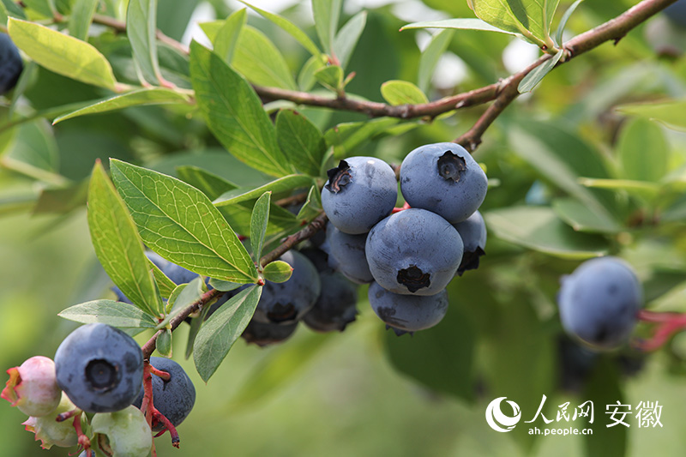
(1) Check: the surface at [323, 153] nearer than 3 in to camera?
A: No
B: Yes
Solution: A
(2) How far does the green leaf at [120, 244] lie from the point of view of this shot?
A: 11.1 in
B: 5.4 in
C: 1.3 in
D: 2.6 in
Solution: B
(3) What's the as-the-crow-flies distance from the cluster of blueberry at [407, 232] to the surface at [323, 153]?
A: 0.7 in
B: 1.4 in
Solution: B
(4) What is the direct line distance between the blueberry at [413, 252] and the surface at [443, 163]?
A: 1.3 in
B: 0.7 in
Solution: B
